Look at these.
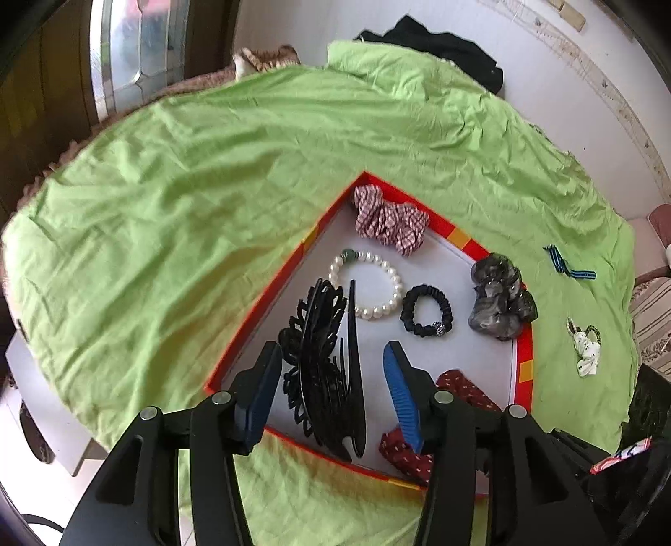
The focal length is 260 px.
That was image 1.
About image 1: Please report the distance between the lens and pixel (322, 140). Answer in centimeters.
31.8 cm or so.
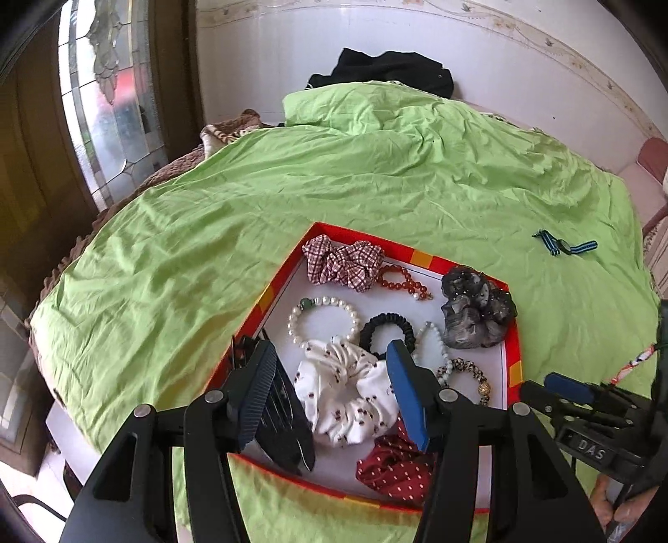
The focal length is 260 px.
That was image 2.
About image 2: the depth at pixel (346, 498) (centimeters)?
Its depth is about 12.4 cm.
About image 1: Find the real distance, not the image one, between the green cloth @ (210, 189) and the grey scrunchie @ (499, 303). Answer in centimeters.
~30.4 cm
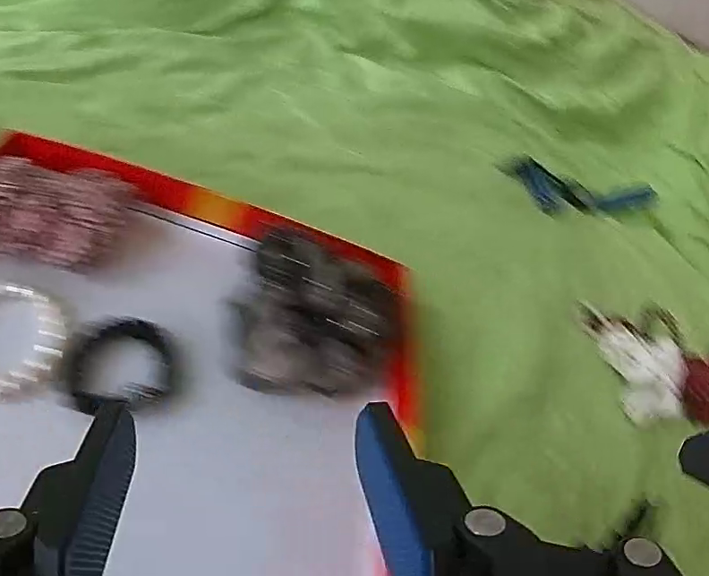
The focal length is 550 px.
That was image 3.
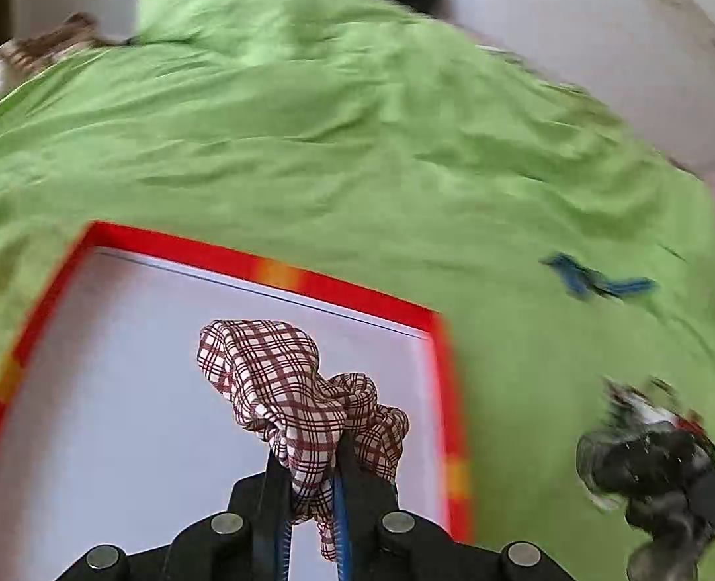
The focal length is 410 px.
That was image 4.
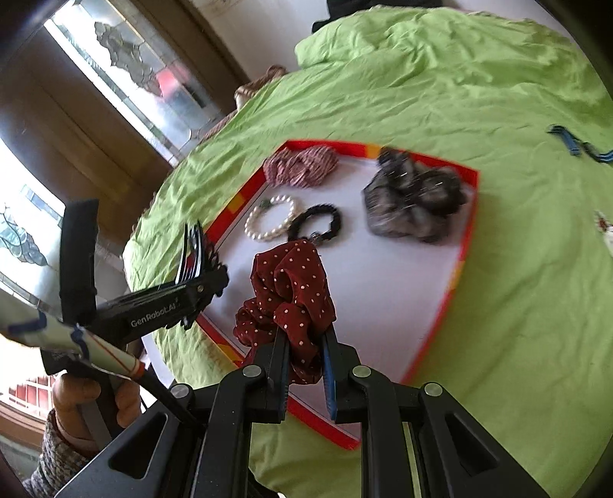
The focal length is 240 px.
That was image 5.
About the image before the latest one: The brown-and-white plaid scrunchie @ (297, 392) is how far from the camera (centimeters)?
It's about 9.7 cm away.
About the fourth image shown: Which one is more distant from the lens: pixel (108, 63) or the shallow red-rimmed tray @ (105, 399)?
Pixel (108, 63) is the more distant one.
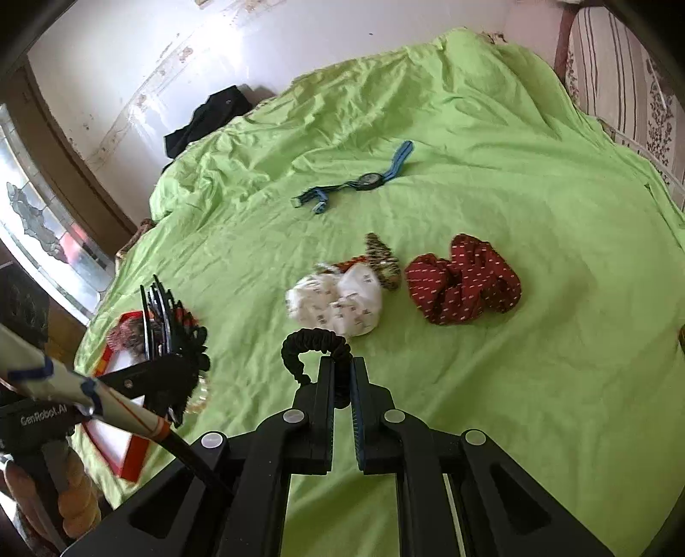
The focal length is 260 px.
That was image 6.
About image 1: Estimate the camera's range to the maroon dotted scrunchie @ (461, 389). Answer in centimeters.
That's 16.7 cm.
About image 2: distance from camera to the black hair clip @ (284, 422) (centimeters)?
15.5 cm, roughly.
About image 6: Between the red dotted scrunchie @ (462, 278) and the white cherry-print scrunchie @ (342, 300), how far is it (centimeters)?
My estimate is 9.9 cm.
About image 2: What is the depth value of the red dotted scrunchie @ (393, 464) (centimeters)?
Depth: 13.9 cm.
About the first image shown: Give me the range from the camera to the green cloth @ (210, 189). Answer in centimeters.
Roughly 21.6 cm from the viewpoint.
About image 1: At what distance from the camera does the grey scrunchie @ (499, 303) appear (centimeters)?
About 22.0 cm from the camera.
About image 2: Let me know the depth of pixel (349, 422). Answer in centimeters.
I'd estimate 15.8 cm.
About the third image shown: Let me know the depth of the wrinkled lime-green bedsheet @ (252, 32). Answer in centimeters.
It's 51.3 cm away.
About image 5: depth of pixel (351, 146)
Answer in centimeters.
Roughly 26.0 cm from the viewpoint.
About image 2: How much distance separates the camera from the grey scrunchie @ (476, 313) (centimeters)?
I'd estimate 22.3 cm.
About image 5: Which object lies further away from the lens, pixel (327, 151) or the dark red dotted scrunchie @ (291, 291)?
Pixel (327, 151), it's more distant.
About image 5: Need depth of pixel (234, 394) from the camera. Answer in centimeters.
6.6 cm, roughly.
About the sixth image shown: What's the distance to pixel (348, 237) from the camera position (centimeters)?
The depth is 32.2 cm.
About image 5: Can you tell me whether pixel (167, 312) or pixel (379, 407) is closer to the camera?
Should be pixel (379, 407).
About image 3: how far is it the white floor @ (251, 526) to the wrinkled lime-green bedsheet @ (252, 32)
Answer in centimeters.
That's roughly 46.9 cm.
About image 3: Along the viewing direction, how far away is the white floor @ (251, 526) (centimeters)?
About 22.7 cm.
